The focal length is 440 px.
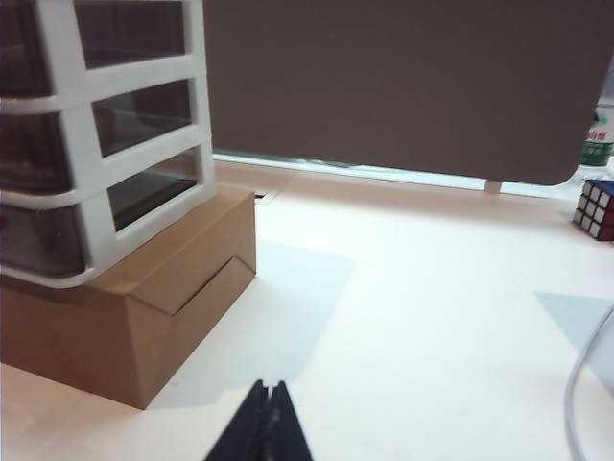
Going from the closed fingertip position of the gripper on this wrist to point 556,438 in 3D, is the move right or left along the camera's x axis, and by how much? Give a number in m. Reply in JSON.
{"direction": "right", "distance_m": 0.166}

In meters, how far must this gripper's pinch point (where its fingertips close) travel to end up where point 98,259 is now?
0.204

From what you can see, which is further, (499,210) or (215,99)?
(215,99)

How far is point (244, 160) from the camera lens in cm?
74.5

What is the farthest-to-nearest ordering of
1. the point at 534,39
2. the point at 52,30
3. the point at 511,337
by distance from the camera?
1. the point at 534,39
2. the point at 511,337
3. the point at 52,30

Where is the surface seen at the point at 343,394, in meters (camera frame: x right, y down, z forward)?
(0.022, 0.115, 0.304)

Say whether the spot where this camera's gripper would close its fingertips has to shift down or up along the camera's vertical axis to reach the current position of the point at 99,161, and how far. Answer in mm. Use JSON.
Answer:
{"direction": "up", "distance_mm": 75}

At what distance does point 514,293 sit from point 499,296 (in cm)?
1.8

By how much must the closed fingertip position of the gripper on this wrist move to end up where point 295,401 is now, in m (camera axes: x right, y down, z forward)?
(-0.003, 0.080, 0.202)

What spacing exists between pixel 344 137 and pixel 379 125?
56 mm

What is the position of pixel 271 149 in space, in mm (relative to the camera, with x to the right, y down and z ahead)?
(-67, -130, 708)

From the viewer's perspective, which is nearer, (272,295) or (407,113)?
(272,295)

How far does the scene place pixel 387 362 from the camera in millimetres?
334

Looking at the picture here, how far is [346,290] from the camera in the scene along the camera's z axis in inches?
16.36

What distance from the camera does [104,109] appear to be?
0.854 feet

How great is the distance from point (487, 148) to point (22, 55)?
1.895ft

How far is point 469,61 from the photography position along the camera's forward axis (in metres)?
0.582

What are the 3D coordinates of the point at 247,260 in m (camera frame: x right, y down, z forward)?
(-0.059, 0.029, 0.400)

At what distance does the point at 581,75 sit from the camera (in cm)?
56.3

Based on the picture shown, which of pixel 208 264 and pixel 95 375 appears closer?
pixel 95 375

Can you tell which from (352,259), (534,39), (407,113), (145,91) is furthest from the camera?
(407,113)

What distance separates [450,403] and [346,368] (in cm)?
7.5

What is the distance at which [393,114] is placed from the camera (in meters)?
0.636

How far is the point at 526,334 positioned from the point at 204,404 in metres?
0.265

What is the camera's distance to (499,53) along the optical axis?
22.40 inches

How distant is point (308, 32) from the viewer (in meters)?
0.608

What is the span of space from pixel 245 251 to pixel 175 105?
138 mm
